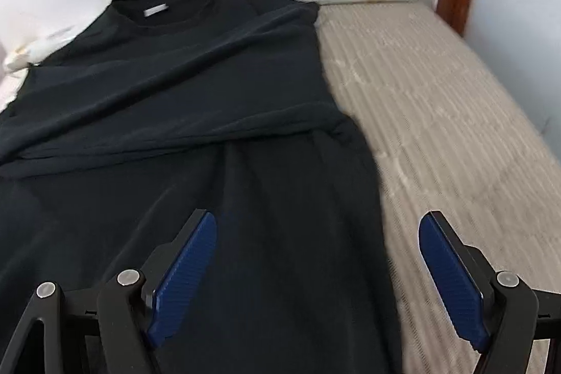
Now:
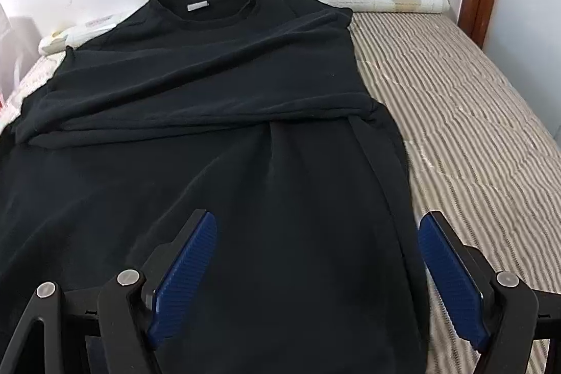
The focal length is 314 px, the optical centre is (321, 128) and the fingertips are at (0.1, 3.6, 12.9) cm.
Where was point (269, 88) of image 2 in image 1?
[225, 102]
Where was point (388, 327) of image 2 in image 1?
[356, 366]
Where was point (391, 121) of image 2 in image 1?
[359, 134]
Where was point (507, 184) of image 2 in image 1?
[492, 195]
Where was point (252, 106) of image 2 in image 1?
[206, 125]
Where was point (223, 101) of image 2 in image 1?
[176, 119]
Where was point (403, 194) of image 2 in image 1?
[373, 221]
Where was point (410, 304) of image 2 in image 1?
[380, 346]
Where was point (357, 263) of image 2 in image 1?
[321, 302]
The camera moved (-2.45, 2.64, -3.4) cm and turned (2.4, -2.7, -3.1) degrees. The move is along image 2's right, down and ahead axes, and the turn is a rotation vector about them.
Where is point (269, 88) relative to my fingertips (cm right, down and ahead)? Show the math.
Same point in image 1: (225, 102)
Lens distortion: too large to triangulate
Depth ≈ 35.5 cm
Right of the camera = (x - centre x) · depth / focal length = (269 - 321) · 35.5 / 314 = -5.9 cm
Down from the camera = (y - centre y) · depth / focal length = (88 - 128) · 35.5 / 314 = -4.5 cm
From the fingertips = (right, down, depth) - fingertips = (-5.9, -4.5, 35.5) - (0.1, 3.6, 12.9) = (-6.0, -8.1, 22.6) cm
Is that point where the fingertips would close? no
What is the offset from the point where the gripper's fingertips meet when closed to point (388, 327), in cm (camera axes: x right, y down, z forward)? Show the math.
Same point in image 1: (356, 366)
Lens distortion: too large to triangulate
Depth ≈ 18.3 cm
Right of the camera ≈ 4.7 cm
Down from the camera ≈ 13.9 cm
From the fingertips = (right, down, depth) - fingertips = (4.7, 13.9, 18.3) - (0.1, 3.6, 12.9) = (4.6, 10.3, 5.4) cm
Is that point where the fingertips would close? no
